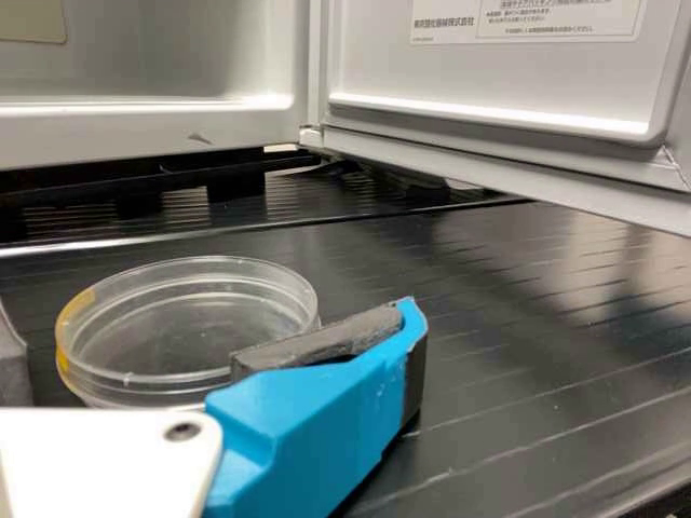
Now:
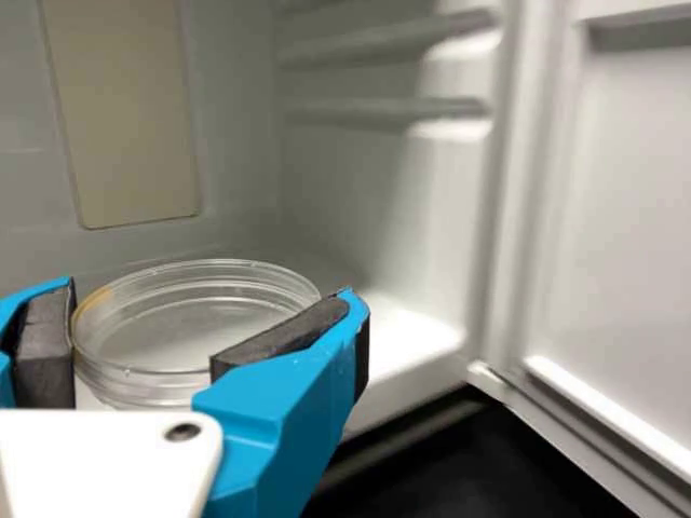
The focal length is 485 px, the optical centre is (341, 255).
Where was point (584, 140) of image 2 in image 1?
out of view
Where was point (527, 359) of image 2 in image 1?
[331, 95]
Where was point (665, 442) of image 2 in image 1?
[397, 99]
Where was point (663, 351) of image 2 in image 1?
[394, 40]
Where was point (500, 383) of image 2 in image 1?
[319, 134]
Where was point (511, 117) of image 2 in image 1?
out of view
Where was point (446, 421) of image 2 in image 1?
[282, 161]
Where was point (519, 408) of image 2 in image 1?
[330, 143]
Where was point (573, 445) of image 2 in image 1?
[358, 143]
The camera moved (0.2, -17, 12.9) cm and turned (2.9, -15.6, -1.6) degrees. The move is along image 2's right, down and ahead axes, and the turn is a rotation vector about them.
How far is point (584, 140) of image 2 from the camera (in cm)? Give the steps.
In image 1: out of view, so can't triangulate
Depth by eye ~ 21.9 cm
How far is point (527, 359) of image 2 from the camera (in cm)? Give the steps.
In image 1: (331, 95)
Lens distortion: small
Corrected for the turn = (331, 95) rotated by (-2.9, 15.6, 1.6) degrees = (469, 119)
Shift in y = 119 - 359 = -240 px
Pixels from centre = 119 - 255 = -136 px
Depth = (focal length * move down - pixels from centre * move ahead) / shift = (485 * (-17) - (-136) * 12.9) / (-240) = (-8245 - (-1754.4)) / (-240) = -6490.6 / (-240) = 27.0 cm
